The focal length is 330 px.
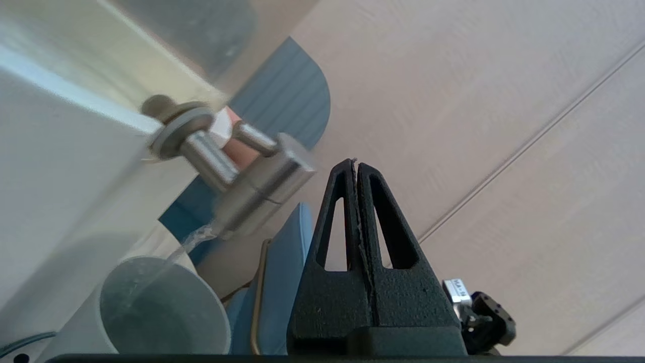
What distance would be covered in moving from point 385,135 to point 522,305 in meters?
0.704

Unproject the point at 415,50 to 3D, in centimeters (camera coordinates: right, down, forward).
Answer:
(25.9, -37.7, 90.3)

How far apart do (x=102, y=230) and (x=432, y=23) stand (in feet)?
3.114

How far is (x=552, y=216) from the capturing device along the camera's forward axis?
0.969 m

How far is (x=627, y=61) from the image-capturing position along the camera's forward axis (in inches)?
34.29

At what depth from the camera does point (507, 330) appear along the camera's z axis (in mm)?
378

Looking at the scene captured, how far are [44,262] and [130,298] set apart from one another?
6.2 centimetres

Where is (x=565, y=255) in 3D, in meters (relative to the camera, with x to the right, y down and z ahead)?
(0.747, 0.216, 0.992)

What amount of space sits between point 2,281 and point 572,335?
4.539 feet

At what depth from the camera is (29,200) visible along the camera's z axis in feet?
0.397

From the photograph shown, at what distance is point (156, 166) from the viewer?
0.550ft

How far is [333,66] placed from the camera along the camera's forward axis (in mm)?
931

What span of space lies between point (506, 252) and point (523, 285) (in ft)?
0.414

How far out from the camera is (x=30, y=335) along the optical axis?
0.714ft

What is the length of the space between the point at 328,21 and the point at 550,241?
0.927 m

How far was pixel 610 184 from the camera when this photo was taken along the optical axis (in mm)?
940

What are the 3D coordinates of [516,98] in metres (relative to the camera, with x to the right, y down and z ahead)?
(0.544, -0.246, 0.908)

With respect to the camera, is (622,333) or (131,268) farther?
(622,333)

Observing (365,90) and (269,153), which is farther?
(365,90)

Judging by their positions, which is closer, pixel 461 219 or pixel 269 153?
pixel 269 153

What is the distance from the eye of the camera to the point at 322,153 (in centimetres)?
99.0
